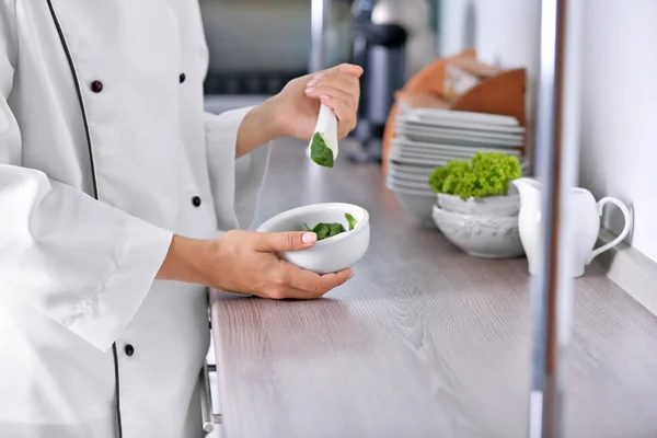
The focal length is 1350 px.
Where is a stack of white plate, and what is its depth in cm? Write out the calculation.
Pixel: (441, 148)
Opposite edges: (388, 176), (513, 117)
Apparent span = sqrt((513 - 388)^2 + (176 - 117)^2) = 138 px
Actual span: about 23.6 cm
Distance = focal length * actual span / apparent span = 1350 * 23.6 / 138 = 230.9 cm
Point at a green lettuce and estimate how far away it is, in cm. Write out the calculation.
Pixel: (476, 175)
Opposite edges: (429, 183), (521, 169)
Apparent span = sqrt((521 - 429)^2 + (183 - 169)^2) = 93 px
Actual span: about 14.4 cm
Distance = focal length * actual span / apparent span = 1350 * 14.4 / 93 = 209.0 cm
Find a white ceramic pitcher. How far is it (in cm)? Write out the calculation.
Pixel: (576, 225)
Opposite edges: (519, 215), (626, 235)
Apparent span = sqrt((626 - 519)^2 + (235 - 215)^2) = 109 px
Actual span: about 15.6 cm
Distance = focal length * actual span / apparent span = 1350 * 15.6 / 109 = 193.2 cm
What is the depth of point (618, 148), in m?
1.997
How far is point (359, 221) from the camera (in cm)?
193.0
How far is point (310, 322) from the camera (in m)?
1.810
